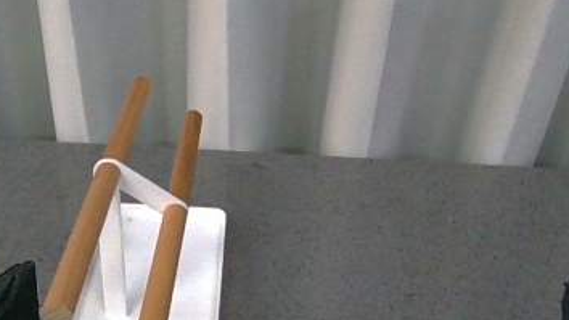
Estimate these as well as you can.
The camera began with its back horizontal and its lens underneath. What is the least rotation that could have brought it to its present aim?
58°
